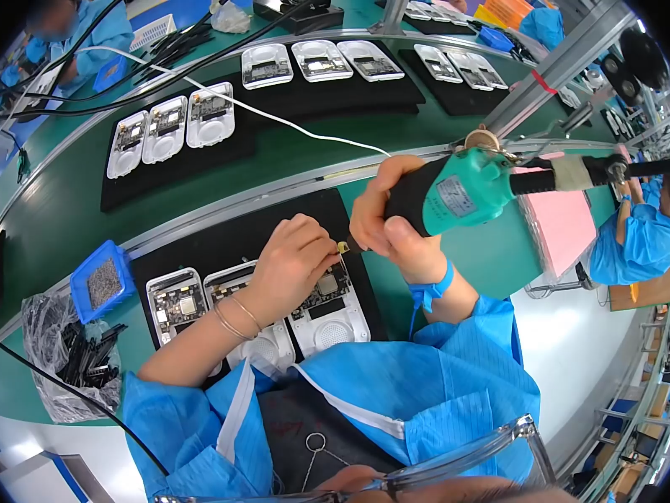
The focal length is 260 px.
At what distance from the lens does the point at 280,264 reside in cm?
25.6

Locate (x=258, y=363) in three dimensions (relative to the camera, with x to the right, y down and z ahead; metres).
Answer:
(-0.089, 0.131, 0.272)

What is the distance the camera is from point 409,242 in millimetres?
166

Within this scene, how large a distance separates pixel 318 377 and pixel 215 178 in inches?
14.10

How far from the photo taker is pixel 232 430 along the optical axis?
0.157 metres

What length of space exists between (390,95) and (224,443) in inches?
22.15

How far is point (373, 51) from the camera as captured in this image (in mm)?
441

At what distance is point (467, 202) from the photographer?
124 millimetres

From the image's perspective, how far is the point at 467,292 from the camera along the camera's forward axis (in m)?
0.296

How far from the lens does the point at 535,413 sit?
155 mm

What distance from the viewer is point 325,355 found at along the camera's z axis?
267 millimetres

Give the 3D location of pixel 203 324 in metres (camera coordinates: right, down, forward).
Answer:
(-0.146, 0.080, 0.253)

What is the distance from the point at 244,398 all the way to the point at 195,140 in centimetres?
42.6

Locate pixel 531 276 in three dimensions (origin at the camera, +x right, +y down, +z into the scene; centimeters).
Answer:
(44.5, 4.8, 45.6)

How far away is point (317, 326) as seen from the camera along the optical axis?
343mm

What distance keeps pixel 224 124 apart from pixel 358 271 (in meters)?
0.353

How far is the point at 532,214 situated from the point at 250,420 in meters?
0.623
